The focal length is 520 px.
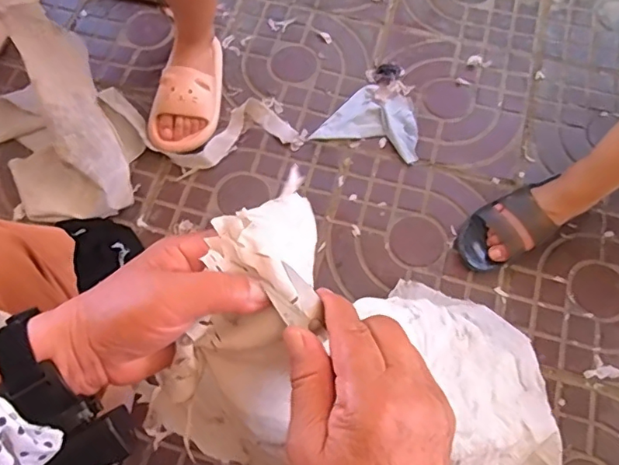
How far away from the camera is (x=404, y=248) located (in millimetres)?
904

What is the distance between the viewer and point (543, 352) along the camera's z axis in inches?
33.09

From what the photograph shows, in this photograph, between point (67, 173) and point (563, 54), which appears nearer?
point (67, 173)

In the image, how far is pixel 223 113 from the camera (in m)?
0.997

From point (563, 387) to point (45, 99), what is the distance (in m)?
0.916

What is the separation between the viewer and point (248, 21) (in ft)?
3.632

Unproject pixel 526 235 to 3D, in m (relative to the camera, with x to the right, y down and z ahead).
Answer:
(0.361, 0.006, 0.874)

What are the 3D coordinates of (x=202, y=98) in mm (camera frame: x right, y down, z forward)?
(-193, -241, 944)

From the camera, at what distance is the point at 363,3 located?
114.2cm

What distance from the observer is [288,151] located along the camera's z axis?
38.64 inches

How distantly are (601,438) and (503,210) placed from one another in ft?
1.250

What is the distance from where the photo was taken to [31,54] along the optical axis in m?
0.812

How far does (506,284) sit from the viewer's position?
0.886 m

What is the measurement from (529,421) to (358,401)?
46.9cm

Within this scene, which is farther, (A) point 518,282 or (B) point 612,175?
(A) point 518,282

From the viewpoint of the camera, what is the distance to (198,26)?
875 mm

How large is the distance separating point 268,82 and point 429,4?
41.5 centimetres

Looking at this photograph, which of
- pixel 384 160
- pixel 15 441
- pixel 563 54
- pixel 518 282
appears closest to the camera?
pixel 15 441

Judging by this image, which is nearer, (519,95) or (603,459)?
(603,459)

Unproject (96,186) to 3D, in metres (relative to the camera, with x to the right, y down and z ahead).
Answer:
(-0.359, -0.078, 0.884)

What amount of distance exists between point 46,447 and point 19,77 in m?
0.963

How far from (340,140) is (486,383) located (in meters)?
0.546

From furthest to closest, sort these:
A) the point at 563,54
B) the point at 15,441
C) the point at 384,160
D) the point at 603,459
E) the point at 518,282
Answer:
the point at 563,54 → the point at 384,160 → the point at 518,282 → the point at 603,459 → the point at 15,441
